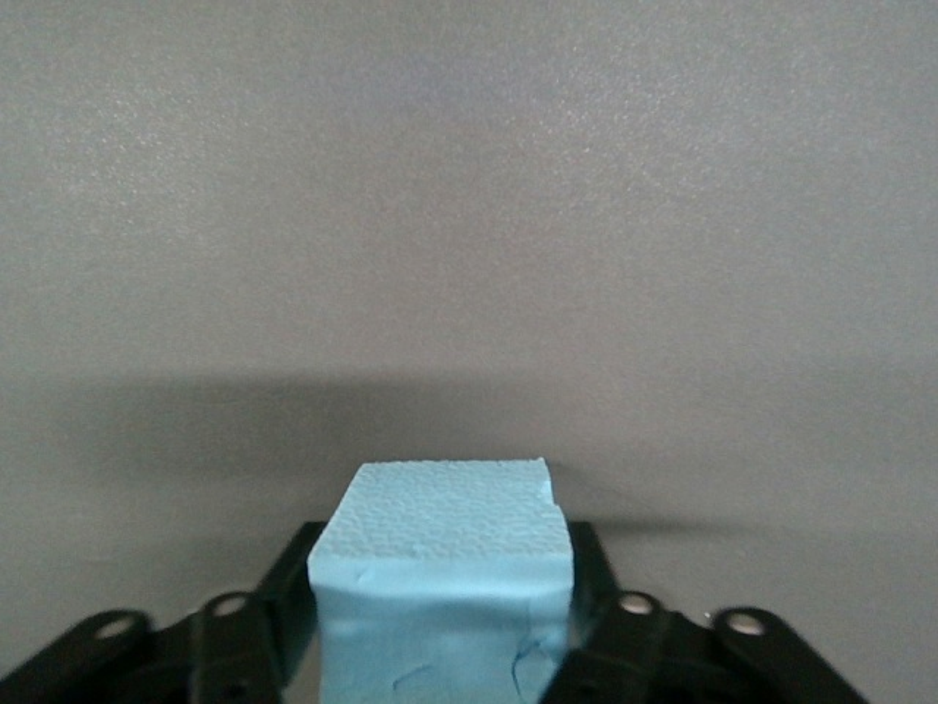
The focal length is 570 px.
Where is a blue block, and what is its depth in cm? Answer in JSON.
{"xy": [440, 587], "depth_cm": 12.3}
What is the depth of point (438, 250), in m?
0.170
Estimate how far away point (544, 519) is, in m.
0.141
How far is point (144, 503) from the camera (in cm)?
18.2
